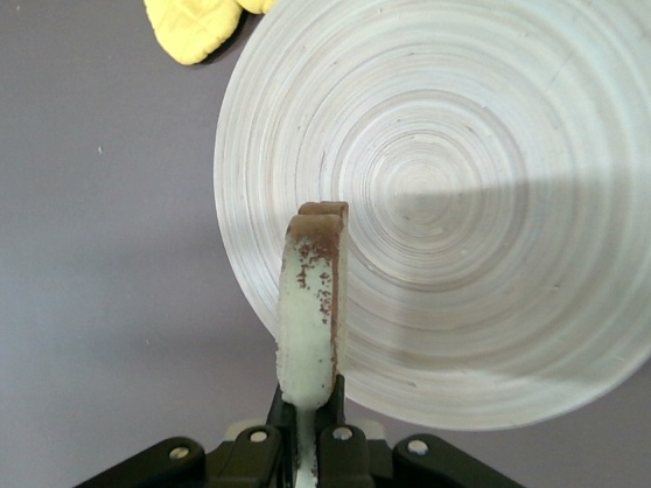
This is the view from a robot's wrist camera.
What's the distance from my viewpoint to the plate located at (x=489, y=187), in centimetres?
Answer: Roughly 27.0 cm.
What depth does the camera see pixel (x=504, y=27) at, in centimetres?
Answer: Pixel (x=504, y=27) sits about 23.9 cm away.
